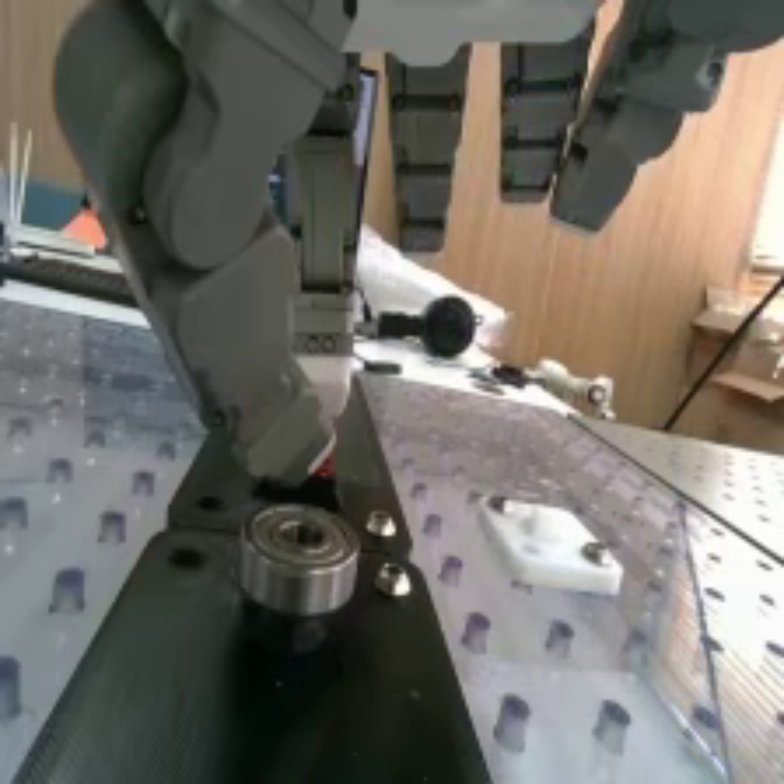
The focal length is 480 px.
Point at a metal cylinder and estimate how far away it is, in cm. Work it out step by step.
Location: (299, 561)
Edge pixels: (243, 560), (355, 560)
Size in pixels = 355 - 243 = 112 px
Physical size: about 2.1 cm
Distance from the camera = focal length * physical size / size in pixels = 480 * 2.1 / 112 = 9.0 cm
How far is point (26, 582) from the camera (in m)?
0.11
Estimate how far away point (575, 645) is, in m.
0.13
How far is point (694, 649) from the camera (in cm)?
13.8
